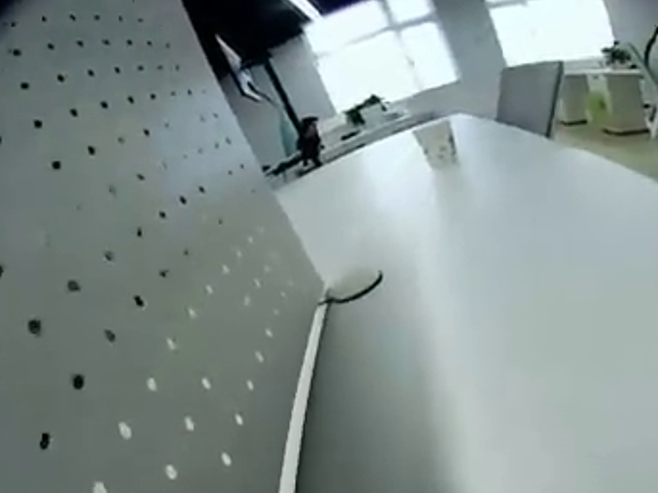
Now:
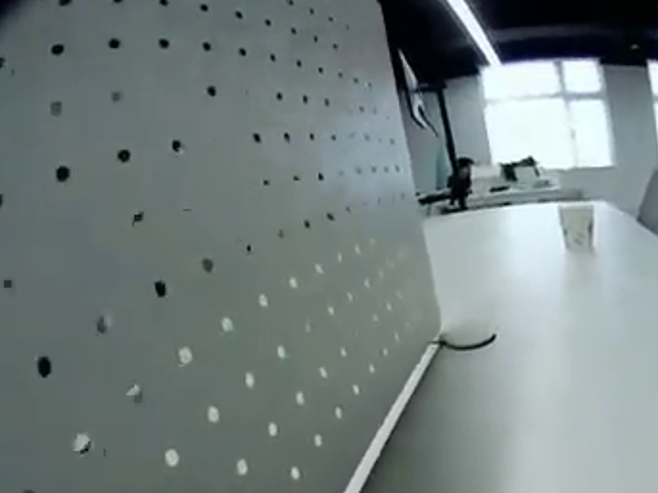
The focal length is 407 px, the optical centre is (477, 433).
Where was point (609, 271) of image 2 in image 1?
[481, 175]
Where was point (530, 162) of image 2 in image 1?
[374, 100]
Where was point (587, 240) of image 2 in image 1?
[450, 152]
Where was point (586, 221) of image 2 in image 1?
[444, 135]
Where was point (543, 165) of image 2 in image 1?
[389, 100]
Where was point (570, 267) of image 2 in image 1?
[440, 185]
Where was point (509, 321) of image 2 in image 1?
[392, 258]
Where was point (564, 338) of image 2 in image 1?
[456, 249]
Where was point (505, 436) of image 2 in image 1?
[427, 361]
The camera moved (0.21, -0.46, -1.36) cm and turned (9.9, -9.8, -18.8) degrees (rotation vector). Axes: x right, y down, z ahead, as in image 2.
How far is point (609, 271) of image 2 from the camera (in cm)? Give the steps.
Match in image 1: (481, 175)
Lens distortion: too large to triangulate
Depth by eye ≈ 55.0 cm
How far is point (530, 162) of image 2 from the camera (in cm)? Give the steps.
Match in image 1: (374, 100)
Lens distortion: too large to triangulate
Depth by eye ≈ 340.3 cm
